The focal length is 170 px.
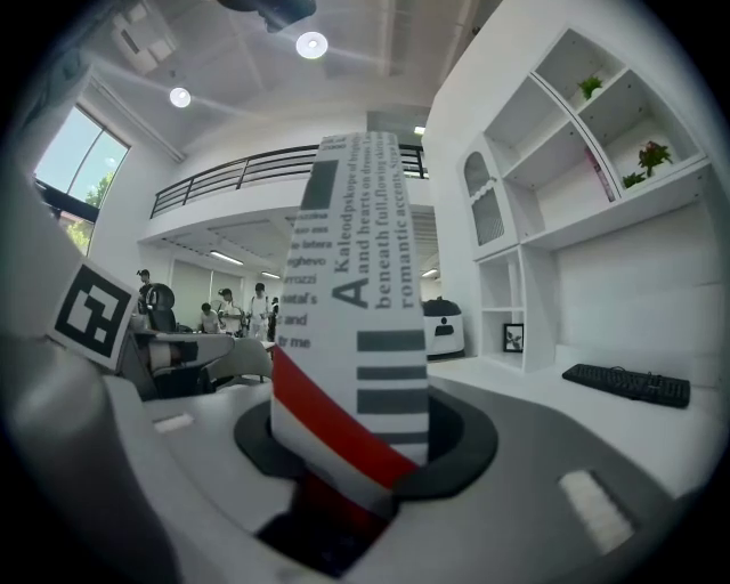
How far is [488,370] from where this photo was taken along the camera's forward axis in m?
0.578

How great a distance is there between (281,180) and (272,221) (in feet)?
2.199

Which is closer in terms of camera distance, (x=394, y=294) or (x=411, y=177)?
(x=394, y=294)

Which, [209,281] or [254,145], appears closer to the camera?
[254,145]

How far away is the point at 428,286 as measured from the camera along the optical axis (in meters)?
5.859

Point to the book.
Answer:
(359, 285)

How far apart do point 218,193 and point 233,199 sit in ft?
2.246

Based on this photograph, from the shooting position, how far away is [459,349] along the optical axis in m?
1.207

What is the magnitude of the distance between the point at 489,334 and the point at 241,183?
3640mm

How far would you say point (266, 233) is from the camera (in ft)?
9.862

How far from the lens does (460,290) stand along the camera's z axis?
1.488 m

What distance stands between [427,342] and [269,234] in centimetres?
335.3

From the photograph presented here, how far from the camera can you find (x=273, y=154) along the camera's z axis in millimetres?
2286

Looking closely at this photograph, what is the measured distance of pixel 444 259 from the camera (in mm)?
1830

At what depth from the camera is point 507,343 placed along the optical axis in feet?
2.389

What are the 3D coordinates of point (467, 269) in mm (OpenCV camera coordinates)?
(863, -161, 1359)

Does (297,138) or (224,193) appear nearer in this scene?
(224,193)

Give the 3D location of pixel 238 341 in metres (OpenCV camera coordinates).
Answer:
(-0.948, 0.394, 1.073)
